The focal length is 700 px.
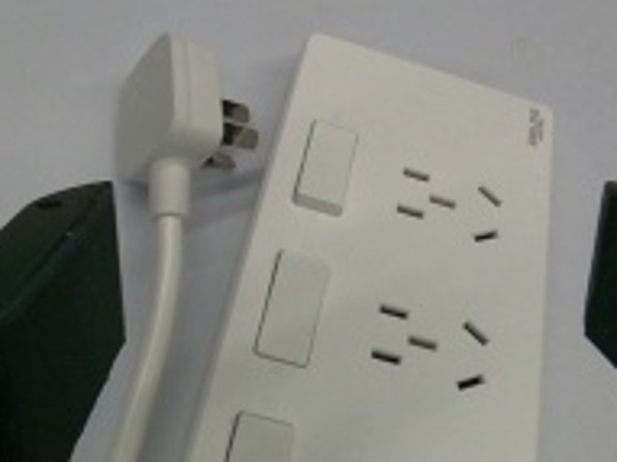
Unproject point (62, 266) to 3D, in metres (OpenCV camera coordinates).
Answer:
(-0.029, 0.004, 0.083)

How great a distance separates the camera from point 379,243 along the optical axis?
0.643 ft

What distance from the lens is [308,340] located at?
0.180 meters

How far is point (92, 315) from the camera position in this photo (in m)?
0.092

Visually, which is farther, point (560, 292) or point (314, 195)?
point (560, 292)

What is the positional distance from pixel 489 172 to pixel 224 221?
0.271 feet

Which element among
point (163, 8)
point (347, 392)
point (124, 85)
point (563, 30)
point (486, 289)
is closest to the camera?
point (347, 392)

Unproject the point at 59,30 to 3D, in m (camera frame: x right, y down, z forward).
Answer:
(-0.083, -0.067, 0.233)

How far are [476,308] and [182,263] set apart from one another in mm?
81

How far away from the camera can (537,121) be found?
226 mm

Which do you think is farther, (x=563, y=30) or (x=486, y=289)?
(x=563, y=30)

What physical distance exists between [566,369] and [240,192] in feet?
0.381

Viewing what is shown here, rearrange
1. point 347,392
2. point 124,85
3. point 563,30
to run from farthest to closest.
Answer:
point 563,30 → point 124,85 → point 347,392

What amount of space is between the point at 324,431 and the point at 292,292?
0.119 ft

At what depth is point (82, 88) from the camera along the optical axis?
0.740 feet

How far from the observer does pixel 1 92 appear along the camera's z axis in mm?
219

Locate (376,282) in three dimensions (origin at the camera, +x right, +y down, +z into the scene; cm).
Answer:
(1.8, 1.4, 19.1)

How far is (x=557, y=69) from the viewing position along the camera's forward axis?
272 mm

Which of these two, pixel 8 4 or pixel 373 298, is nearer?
pixel 373 298

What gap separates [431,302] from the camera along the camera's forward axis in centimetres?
19.2

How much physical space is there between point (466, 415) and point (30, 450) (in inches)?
5.07

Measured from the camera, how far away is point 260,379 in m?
0.173

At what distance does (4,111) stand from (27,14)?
3.9cm
